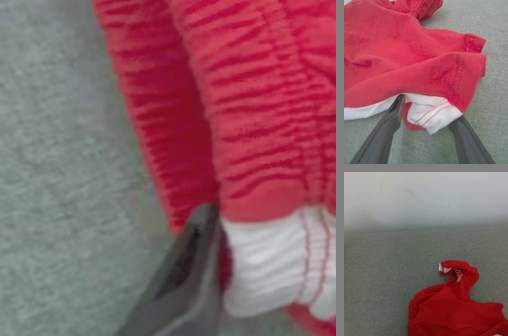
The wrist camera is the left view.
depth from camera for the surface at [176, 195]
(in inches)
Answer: About 4.1 in
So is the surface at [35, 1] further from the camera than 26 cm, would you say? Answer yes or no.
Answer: No
